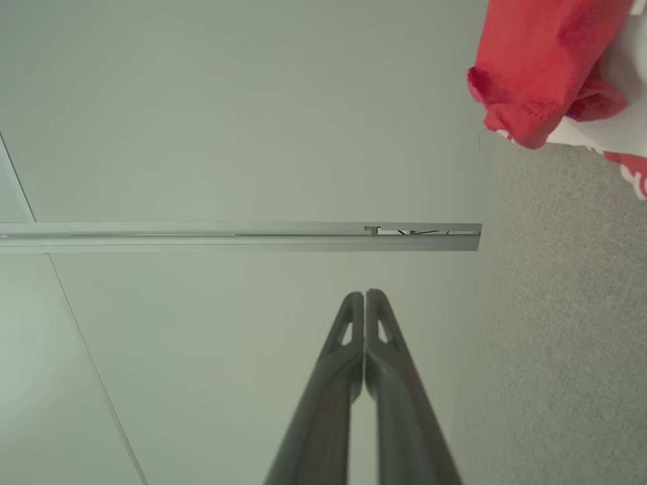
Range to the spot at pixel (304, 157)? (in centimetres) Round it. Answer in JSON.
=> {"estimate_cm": 70}
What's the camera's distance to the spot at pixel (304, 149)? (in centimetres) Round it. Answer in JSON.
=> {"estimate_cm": 69}
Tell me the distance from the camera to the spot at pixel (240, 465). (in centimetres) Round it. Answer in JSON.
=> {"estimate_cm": 104}
